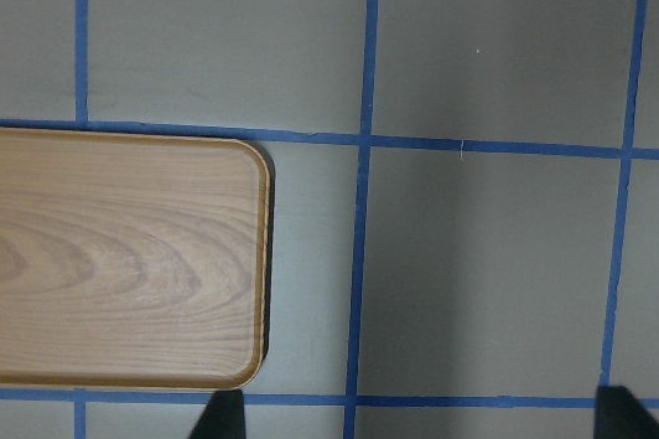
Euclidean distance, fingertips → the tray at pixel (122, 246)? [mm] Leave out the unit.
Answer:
412
